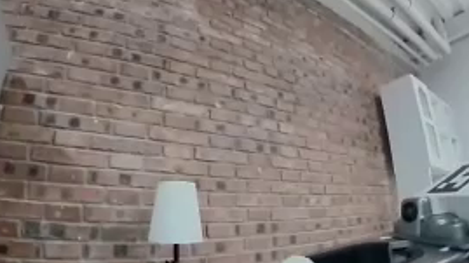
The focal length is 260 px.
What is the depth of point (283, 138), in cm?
124.3
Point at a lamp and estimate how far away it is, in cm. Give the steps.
Location: (176, 223)
Edges: (149, 236), (201, 236)
Apparent size = 201 − 149 = 52 px
Actual size ≈ 14.6 cm
Distance from the camera = focal length × actual size / apparent size = 260 × 14.6 / 52 = 73.0 cm
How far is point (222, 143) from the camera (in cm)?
106.6
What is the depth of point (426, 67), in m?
2.43
